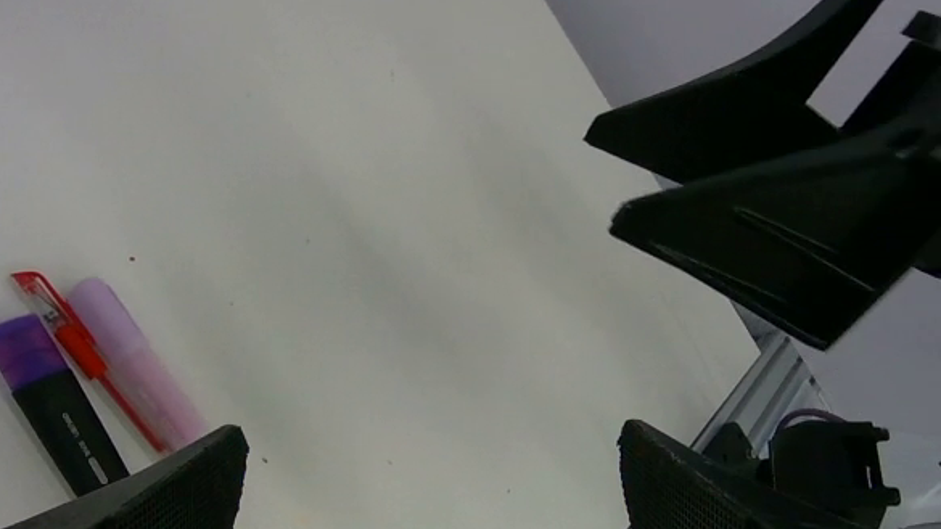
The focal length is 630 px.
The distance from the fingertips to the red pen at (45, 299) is 266 mm.
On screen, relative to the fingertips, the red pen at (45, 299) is higher.
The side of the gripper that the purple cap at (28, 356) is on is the left.
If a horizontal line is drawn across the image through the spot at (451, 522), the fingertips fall above it.
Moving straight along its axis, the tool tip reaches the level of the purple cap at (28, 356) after 111 mm.
